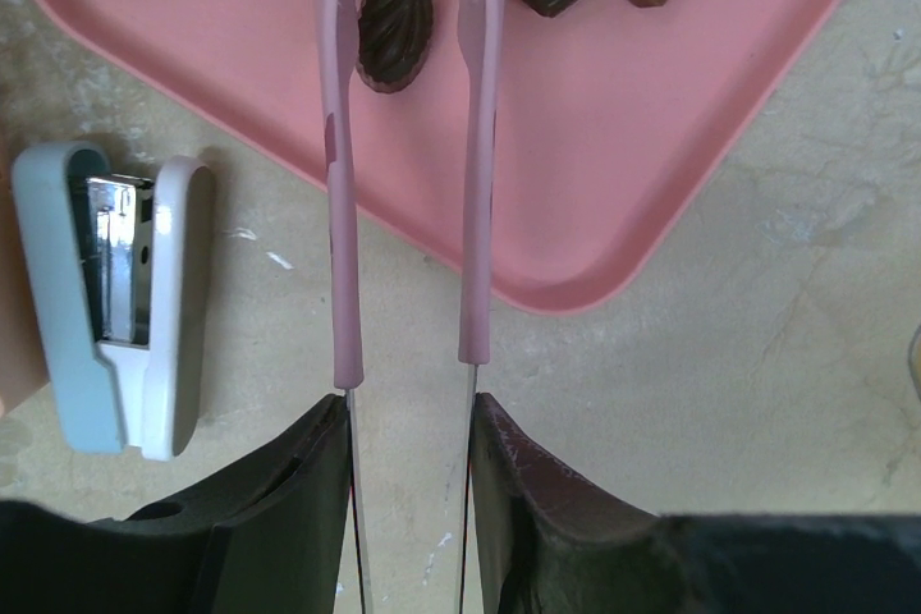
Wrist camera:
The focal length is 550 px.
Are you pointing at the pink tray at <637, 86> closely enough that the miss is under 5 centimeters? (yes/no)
No.
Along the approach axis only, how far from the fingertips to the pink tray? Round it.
10 centimeters.
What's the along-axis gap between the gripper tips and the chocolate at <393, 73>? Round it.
9 centimeters.
